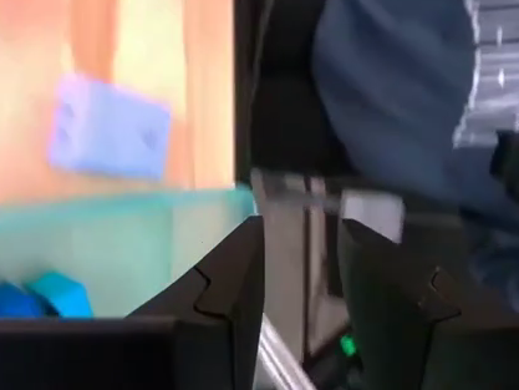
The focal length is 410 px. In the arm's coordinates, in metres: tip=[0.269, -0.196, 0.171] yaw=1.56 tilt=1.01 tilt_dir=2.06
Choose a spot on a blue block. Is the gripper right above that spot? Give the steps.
Blue block: pixel (111, 125)
Going straight down, the gripper lands at: (26, 223)
Gap right in the picture ~ 0.028 m
Gap up in the picture ~ 0.051 m
Picture right, in the arm's axes = (cos(yaw), sin(yaw)) = (cos(1.56), sin(1.56)) = (0.011, 1.000)
Picture up, in the arm's axes = (-sin(yaw), cos(yaw)) = (-1.000, 0.011)
Move = gap right * picture right + gap up * picture up = 0.028 * (0.011, 1.000) + 0.051 * (-1.000, 0.011) = (-0.051, 0.029) m
Target = tip + move = (0.269, -0.196) + (-0.051, 0.029) = (0.218, -0.167) m
Distance to move = sqrt((-0.051)**2 + 0.029**2) = 0.059 m
Lined up (within 0.02 m)? 0.059 >= 0.02, so no
